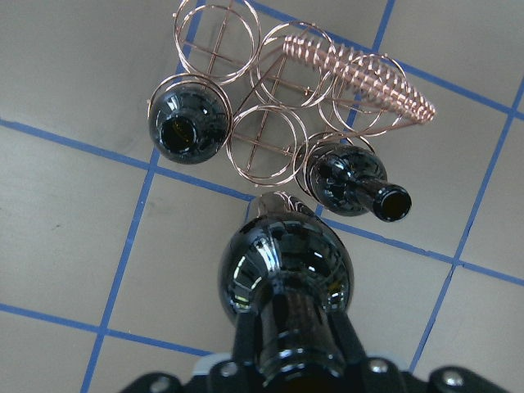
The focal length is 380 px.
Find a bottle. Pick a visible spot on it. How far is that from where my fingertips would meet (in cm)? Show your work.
Where the fingertips would meet: pixel (292, 336), depth ≈ 16.0 cm
Bottle: pixel (346, 178), depth ≈ 35.6 cm
Forward = object depth − fingertip depth = 35.6 − 16.0 = 19.6 cm
Right of the fingertips ≈ 6.4 cm
Down from the fingertips ≈ -7.5 cm
Distance = √(forward² + right² + down²) = √(19.6² + 6.4² + (-7.5)²) = 21.9 cm
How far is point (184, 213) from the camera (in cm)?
51.7
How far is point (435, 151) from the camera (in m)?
0.552
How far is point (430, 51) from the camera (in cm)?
52.6
